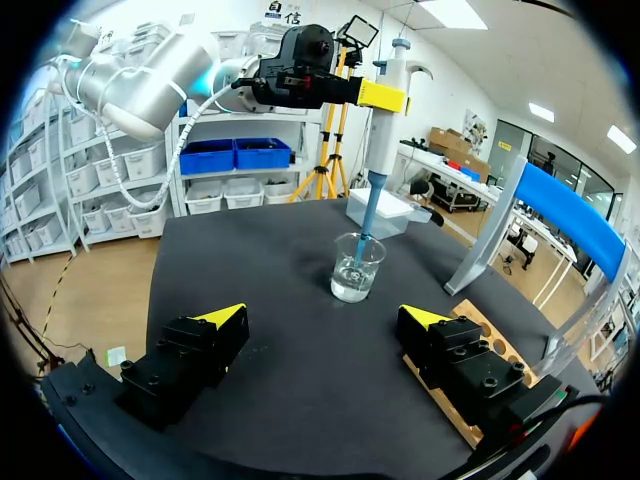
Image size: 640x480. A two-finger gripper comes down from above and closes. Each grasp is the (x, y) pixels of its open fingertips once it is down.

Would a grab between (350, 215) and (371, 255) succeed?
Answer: Yes

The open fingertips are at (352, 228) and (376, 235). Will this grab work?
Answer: Yes

